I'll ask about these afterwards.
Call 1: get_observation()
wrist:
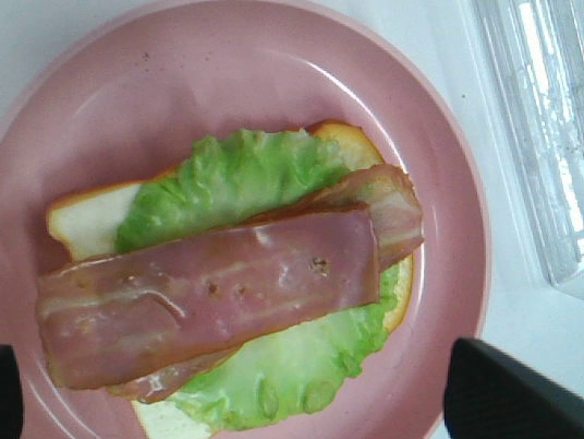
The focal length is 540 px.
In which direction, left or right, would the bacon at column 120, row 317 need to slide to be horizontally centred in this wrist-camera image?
Right
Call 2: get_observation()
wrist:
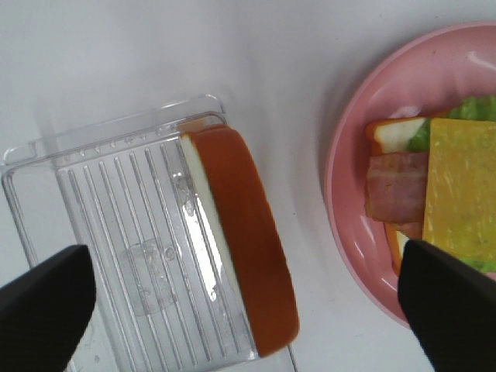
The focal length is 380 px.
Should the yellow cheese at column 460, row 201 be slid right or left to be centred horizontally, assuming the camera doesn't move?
Left
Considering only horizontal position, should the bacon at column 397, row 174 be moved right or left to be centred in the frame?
Left
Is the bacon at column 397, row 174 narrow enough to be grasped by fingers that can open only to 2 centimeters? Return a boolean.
False
